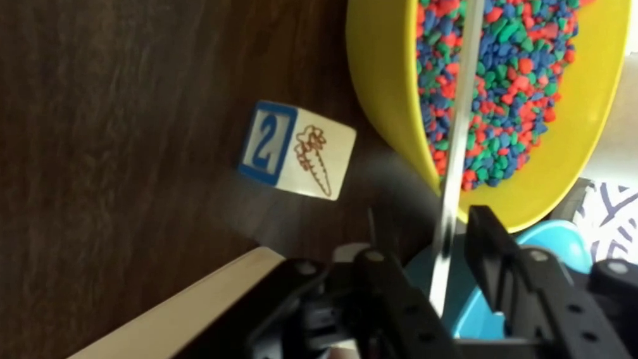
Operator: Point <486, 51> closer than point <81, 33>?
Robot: nope
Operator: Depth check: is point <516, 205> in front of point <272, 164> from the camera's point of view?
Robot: nope
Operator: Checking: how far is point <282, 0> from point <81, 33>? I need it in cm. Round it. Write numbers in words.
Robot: seven centimetres
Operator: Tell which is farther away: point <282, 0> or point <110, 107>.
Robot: point <282, 0>
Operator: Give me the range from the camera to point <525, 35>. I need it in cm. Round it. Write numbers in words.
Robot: twenty-three centimetres
